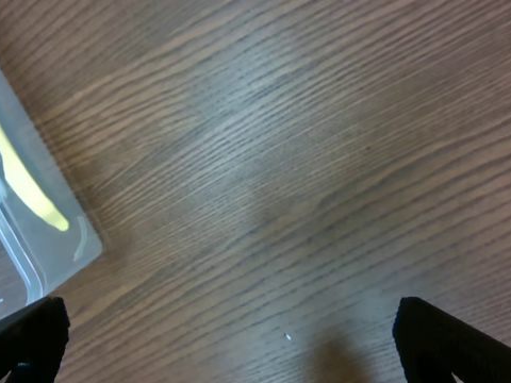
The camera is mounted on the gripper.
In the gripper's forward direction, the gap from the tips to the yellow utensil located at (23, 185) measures 0.193 m.
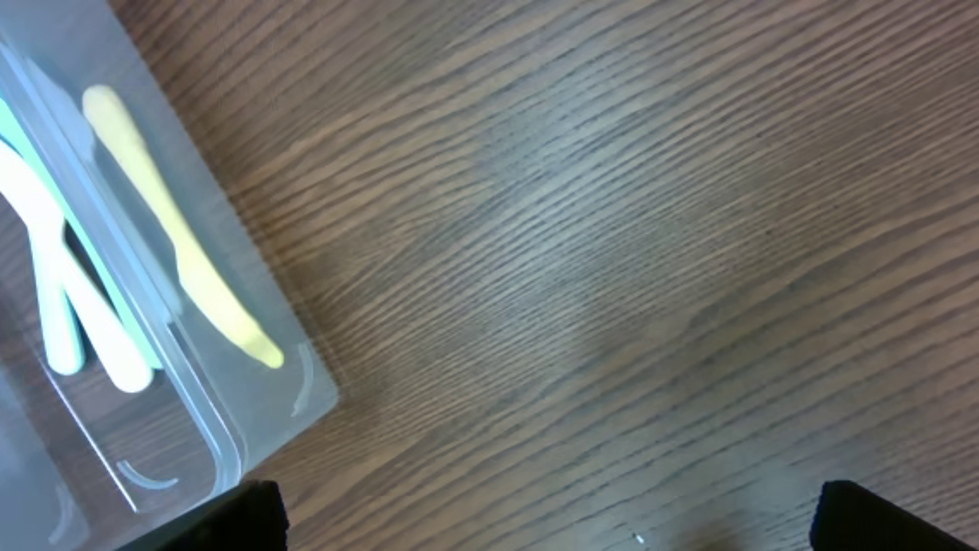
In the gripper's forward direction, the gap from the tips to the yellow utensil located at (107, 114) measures 0.234 m.
